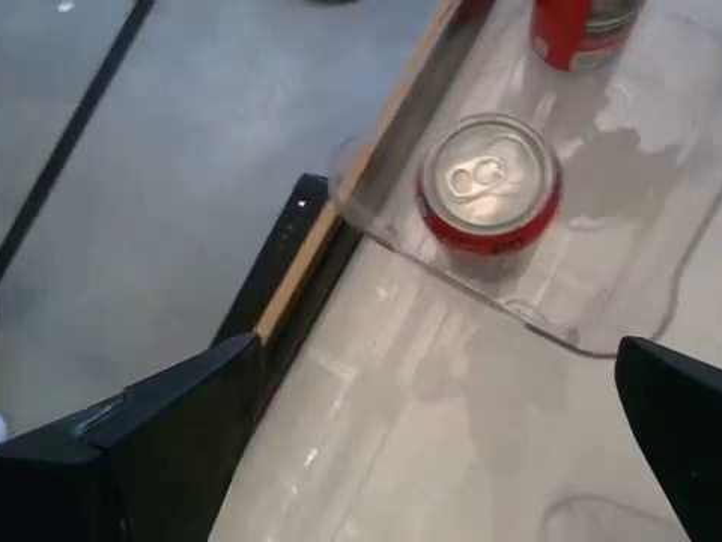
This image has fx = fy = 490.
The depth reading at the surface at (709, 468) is 3.0 in.
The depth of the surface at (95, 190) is 53.0 in.
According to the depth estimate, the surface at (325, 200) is 14.3 in from the camera.
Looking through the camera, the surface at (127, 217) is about 51.3 in away.
